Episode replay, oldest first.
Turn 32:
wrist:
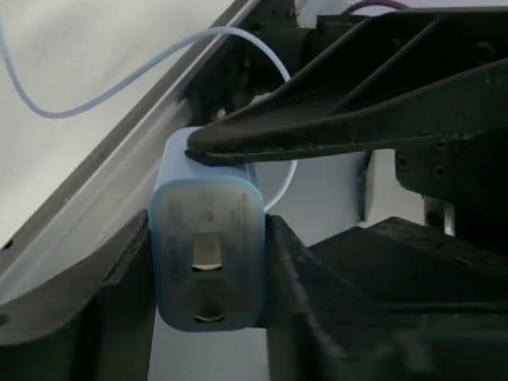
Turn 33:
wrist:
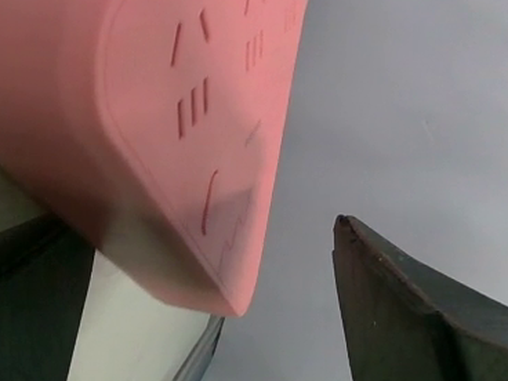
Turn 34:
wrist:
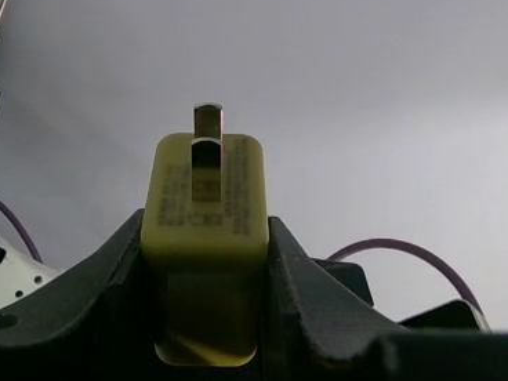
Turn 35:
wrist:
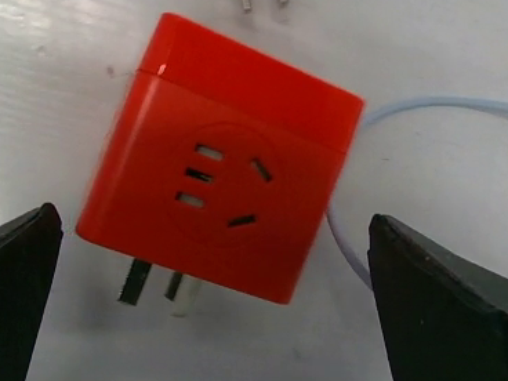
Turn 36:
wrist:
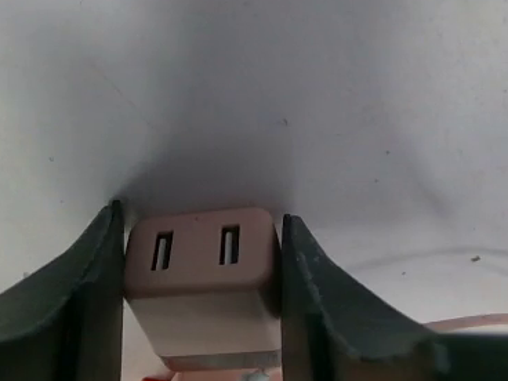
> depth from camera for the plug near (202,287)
Depth: 0.13 meters.
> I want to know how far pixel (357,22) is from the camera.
I'd estimate 0.11 meters.
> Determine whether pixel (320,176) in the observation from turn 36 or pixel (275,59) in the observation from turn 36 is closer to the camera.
Pixel (275,59) in the observation from turn 36 sits closer.
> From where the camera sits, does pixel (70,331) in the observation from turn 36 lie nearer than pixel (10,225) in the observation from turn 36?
yes
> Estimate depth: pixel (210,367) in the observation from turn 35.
0.20 meters or so.
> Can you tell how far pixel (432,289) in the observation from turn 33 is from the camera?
Close to 0.09 meters.
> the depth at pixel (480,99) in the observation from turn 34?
Close to 0.69 meters.
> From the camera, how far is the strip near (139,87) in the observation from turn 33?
It's roughly 0.08 meters from the lens.
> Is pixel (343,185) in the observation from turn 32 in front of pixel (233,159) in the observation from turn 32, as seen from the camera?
no
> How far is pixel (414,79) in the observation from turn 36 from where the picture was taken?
Around 0.12 meters.
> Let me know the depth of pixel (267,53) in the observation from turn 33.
About 0.15 meters from the camera.
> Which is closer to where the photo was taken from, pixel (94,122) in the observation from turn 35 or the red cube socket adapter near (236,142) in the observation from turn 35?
The red cube socket adapter near (236,142) in the observation from turn 35 is nearer the lens.
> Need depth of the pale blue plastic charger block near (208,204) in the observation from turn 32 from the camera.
About 0.12 meters.
